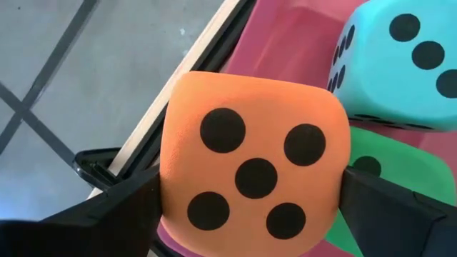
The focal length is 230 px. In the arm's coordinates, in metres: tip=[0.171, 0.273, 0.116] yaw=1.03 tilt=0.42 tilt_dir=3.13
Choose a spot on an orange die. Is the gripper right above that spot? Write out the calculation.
Orange die: at (253, 186)
Going straight down, the gripper lands at: (251, 170)
Error right in the image ≈ 0.003 m
Error up in the image ≈ -0.003 m
Image right, in the arm's axes = (cos(yaw), sin(yaw)) = (cos(1.03), sin(1.03)) = (0.515, 0.857)
Image up, in the arm's axes = (-sin(yaw), cos(yaw)) = (-0.857, 0.515)
Move = error right × image right + error up × image up = 0.003 × (0.515, 0.857) + (-0.003) × (-0.857, 0.515) = (0.004, 0.001) m
New position = tip + move = (0.171, 0.273) + (0.004, 0.001) = (0.175, 0.274) m
Distance to move = √(0.004² + 0.001²) = 0.004 m
Lined up (within 0.02 m)? 0.004 < 0.02, so yes
